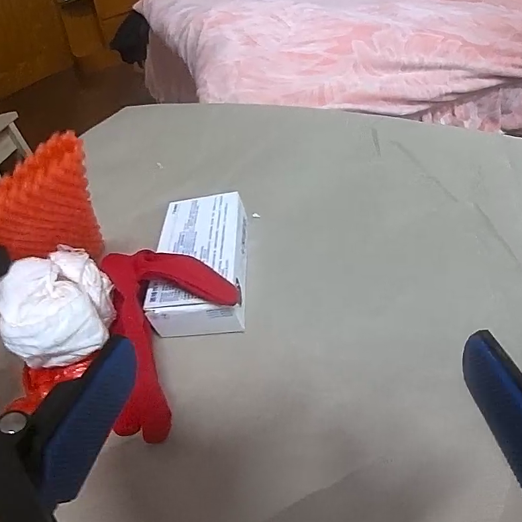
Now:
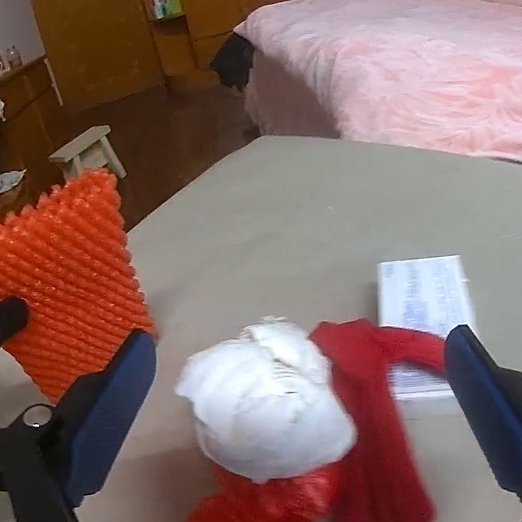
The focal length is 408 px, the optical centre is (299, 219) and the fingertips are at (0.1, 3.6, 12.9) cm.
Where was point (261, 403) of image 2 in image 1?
[37, 302]
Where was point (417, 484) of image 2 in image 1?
[157, 386]
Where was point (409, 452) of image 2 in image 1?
[154, 358]
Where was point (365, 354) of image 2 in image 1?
[126, 273]
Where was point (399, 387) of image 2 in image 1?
[157, 302]
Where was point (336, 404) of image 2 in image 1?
[91, 309]
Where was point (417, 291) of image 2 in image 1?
[192, 223]
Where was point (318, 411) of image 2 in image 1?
[71, 310]
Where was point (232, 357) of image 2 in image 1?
[28, 268]
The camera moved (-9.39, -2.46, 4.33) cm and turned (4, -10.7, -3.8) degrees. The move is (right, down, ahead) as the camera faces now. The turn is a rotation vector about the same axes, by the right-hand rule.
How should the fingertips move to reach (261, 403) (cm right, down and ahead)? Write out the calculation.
In image 1: (37, 302)
Lens distortion: too large to triangulate
Depth ≈ 15.2 cm
Right of the camera ≈ -1.5 cm
Down from the camera ≈ 7.4 cm
From the fingertips = (right, down, depth) - fingertips = (-1.5, 7.4, 15.2) - (0.1, 3.6, 12.9) = (-1.6, 3.8, 2.3) cm
Would closing now pinch that exact spot? no
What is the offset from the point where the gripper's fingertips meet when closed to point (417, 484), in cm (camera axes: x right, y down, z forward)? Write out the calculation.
In image 1: (157, 386)
Lens distortion: too large to triangulate
Depth ≈ 14.2 cm
Right of the camera ≈ 5.0 cm
Down from the camera ≈ 11.3 cm
From the fingertips = (right, down, depth) - fingertips = (5.0, 11.3, 14.2) - (0.1, 3.6, 12.9) = (4.9, 7.7, 1.3) cm
Would closing now pinch that exact spot? no
